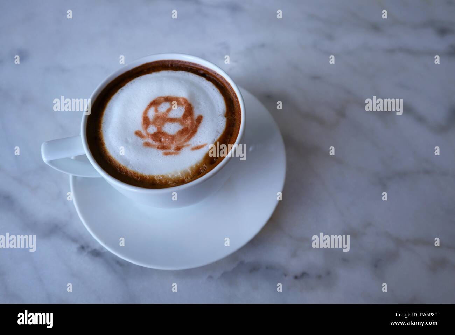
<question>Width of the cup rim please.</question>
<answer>That'd be about 10.1 centimetres.</answer>
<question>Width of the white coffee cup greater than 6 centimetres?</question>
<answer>yes</answer>
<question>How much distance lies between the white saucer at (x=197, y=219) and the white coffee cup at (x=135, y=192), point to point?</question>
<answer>I get 4.8 centimetres.</answer>
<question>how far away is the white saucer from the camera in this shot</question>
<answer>About 34.7 centimetres.</answer>
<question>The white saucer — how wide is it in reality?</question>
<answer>Maybe 12.3 centimetres.</answer>
